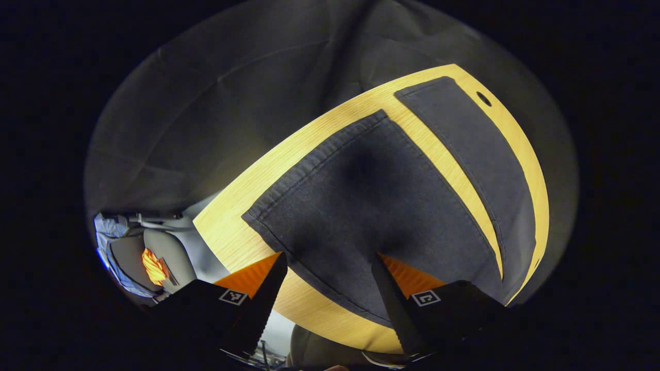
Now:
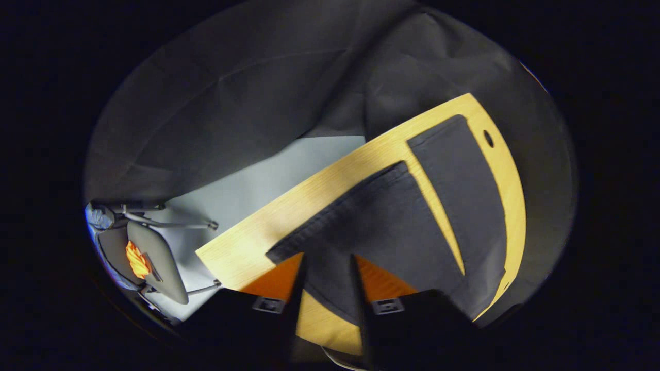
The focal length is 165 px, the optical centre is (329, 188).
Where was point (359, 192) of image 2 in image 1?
[351, 136]
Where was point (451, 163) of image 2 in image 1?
[447, 112]
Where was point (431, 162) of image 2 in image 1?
[424, 110]
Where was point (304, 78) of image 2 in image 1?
[297, 71]
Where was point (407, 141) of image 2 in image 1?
[394, 93]
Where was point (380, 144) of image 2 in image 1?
[367, 97]
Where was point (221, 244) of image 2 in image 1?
[218, 206]
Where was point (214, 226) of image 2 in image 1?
hidden
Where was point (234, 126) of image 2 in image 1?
[239, 124]
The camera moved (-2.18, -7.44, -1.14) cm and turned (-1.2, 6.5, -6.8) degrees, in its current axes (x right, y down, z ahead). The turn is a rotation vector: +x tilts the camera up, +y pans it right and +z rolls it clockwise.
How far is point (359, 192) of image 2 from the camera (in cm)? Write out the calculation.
Same point in image 1: (351, 136)
Lens distortion: too large to triangulate
Depth: about 18.9 cm
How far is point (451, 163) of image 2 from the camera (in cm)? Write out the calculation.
Same point in image 1: (447, 112)
Lens distortion: too large to triangulate
Depth: about 22.1 cm
